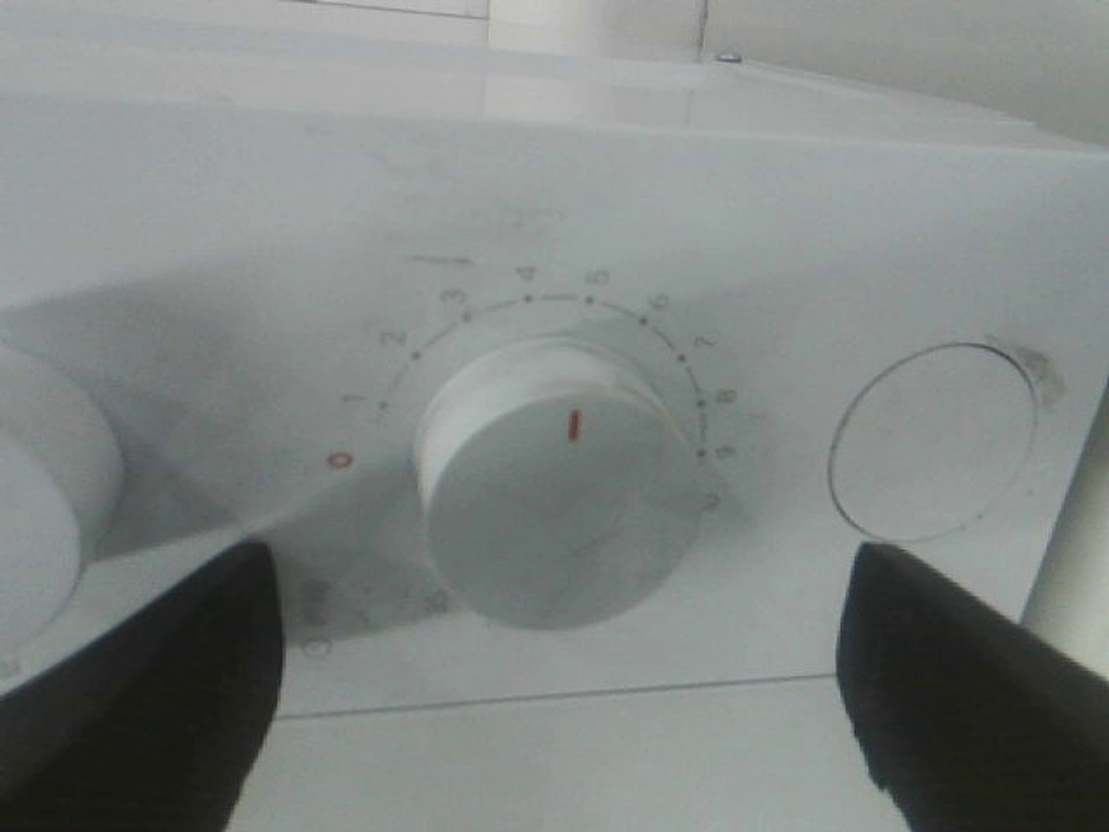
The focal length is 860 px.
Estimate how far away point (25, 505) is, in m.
0.095
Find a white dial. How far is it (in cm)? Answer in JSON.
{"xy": [551, 503], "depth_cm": 10.8}
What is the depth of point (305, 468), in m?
0.118
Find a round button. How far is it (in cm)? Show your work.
Position in the image: (936, 442)
Opposite edges: (850, 525), (1014, 360)
Span in pixels = sqrt((1014 - 850)^2 + (525 - 360)^2) = 233 px
Real span: about 3.5 cm
Distance = focal length * real span / span in pixels = 860 * 3.5 / 233 = 12.9 cm
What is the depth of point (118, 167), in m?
0.099
